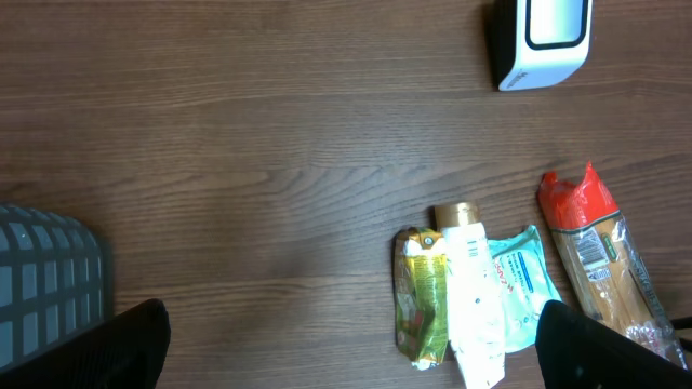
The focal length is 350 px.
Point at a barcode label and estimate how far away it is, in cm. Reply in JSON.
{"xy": [589, 244], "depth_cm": 39.5}
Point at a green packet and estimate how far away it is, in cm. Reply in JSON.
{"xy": [422, 247], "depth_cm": 36.1}
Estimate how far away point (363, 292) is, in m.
0.405
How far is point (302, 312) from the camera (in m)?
0.396
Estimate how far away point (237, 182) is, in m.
0.402
